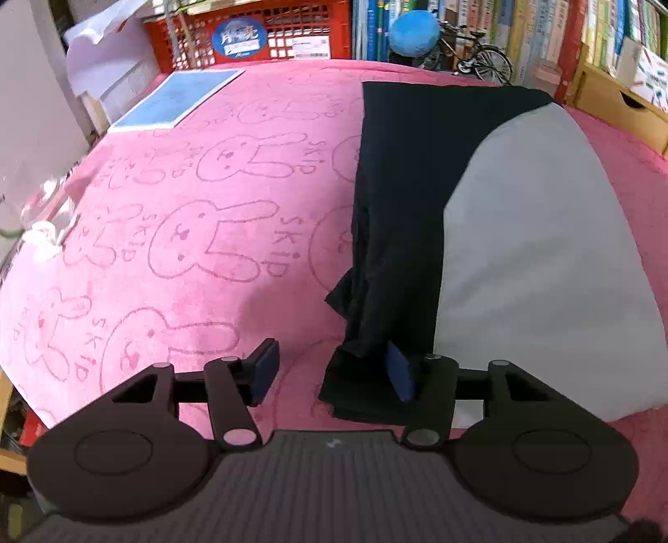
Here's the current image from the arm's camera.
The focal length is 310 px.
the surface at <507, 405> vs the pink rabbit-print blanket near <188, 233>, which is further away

The pink rabbit-print blanket near <188, 233>

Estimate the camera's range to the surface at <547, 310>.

Roughly 5.5 inches

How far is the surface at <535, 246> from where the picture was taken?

Roughly 5.9 inches

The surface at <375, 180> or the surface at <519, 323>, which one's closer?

The surface at <519, 323>

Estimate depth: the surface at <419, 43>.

Roughly 12.5 inches

